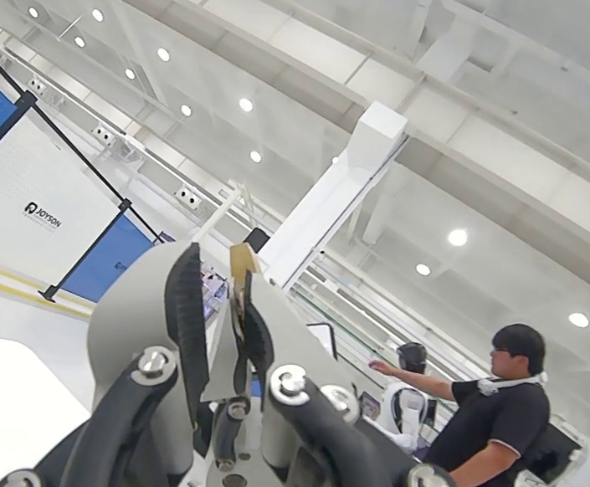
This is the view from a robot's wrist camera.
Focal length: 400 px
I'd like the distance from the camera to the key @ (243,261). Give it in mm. 138 mm
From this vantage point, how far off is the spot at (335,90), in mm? 5816 mm
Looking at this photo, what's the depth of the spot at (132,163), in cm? 684.5 cm
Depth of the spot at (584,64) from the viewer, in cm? 451.1 cm
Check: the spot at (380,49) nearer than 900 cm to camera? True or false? True
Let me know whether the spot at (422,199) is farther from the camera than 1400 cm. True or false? False
